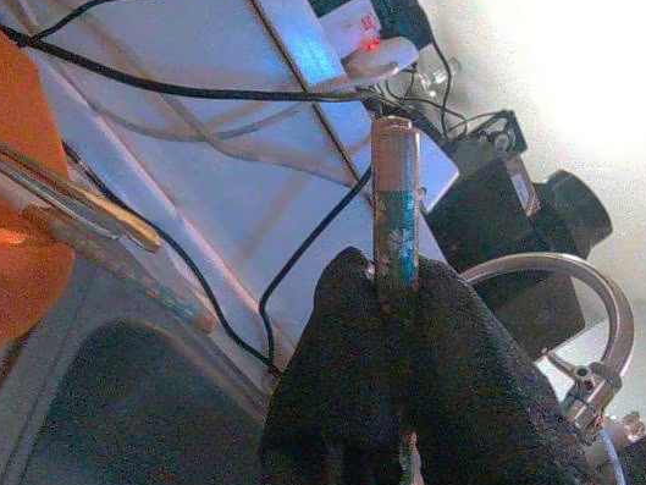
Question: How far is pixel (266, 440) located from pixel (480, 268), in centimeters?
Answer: 44.3

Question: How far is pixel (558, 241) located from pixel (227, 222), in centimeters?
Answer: 46.8

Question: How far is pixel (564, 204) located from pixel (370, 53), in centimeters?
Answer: 40.6

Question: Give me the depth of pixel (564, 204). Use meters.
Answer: 0.682

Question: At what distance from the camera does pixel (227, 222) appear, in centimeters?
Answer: 45.7

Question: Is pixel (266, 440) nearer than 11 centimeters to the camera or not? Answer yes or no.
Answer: Yes.

